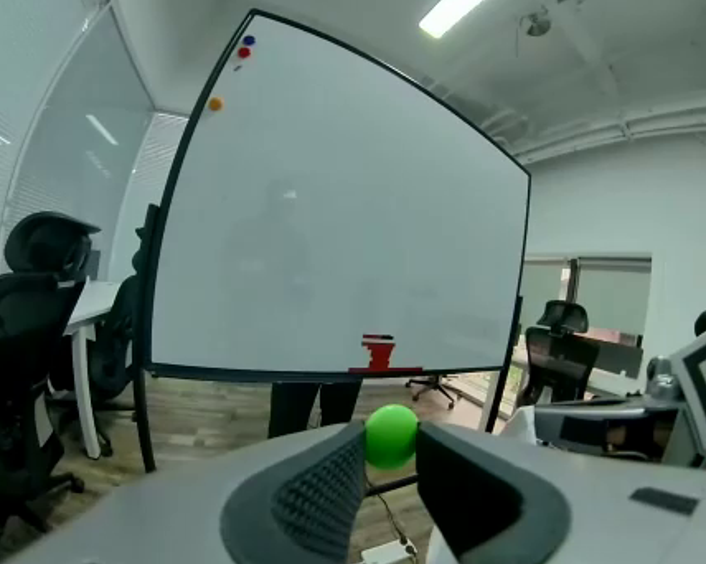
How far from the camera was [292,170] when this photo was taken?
55.1cm

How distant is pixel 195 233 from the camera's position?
48.0 cm

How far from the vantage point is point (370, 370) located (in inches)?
25.52

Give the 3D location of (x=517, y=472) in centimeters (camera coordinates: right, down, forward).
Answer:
(4.8, 5.8, 5.3)

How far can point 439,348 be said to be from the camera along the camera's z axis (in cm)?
74.6

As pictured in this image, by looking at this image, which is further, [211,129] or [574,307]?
[574,307]

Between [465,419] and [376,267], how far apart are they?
2.284 m

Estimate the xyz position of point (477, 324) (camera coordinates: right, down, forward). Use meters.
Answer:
(0.447, 0.149, 0.817)

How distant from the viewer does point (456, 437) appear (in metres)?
0.083

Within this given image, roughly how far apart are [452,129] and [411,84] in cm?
20.0

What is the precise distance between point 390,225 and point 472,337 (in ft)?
1.655

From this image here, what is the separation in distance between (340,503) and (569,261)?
9.706 ft

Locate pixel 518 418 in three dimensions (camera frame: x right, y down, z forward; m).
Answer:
(0.133, 0.111, 0.158)

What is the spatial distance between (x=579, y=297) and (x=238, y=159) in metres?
2.861

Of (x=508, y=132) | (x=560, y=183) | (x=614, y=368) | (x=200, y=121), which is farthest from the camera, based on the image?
(x=508, y=132)

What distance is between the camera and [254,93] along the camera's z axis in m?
0.502

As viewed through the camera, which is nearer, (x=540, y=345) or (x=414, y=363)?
(x=414, y=363)

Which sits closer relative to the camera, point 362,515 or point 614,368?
point 362,515

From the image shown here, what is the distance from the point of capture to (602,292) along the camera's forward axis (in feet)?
5.452

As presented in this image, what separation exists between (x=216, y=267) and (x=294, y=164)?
28.5 centimetres

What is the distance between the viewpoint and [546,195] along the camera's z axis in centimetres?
233.6

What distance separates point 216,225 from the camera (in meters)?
0.496

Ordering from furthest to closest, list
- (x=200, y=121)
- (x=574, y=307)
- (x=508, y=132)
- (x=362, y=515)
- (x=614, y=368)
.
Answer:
(x=508, y=132)
(x=614, y=368)
(x=574, y=307)
(x=362, y=515)
(x=200, y=121)
